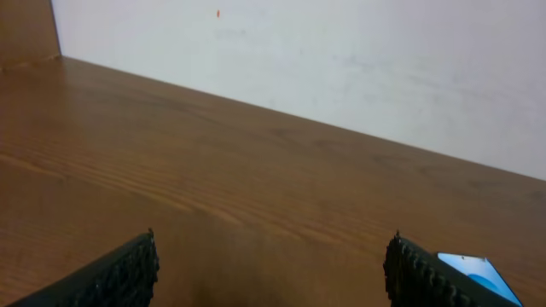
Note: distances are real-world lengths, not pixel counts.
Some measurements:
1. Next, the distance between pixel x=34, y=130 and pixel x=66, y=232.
20.8cm.
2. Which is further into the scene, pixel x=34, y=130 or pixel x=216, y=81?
Pixel x=216, y=81.
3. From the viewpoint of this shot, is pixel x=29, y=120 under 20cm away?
No.
